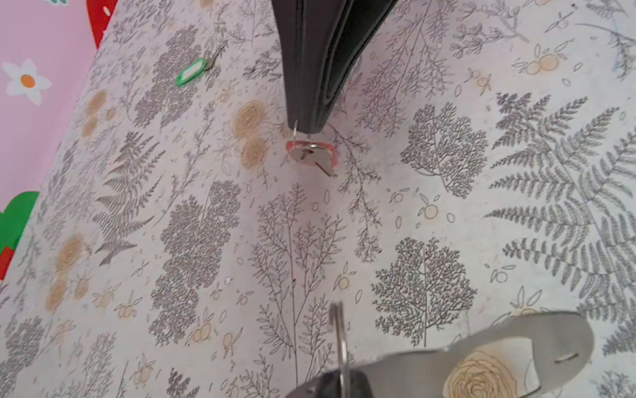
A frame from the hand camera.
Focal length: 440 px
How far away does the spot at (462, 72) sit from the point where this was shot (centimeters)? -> About 30.7 cm from the camera.
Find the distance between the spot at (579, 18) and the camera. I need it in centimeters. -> 27.3 cm from the camera.
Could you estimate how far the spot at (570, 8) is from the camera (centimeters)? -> The spot at (570, 8) sits about 27.9 cm away.
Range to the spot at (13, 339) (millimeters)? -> Around 477 mm.
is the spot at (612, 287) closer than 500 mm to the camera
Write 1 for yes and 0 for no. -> 1
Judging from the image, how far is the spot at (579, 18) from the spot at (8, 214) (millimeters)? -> My estimate is 665 mm.
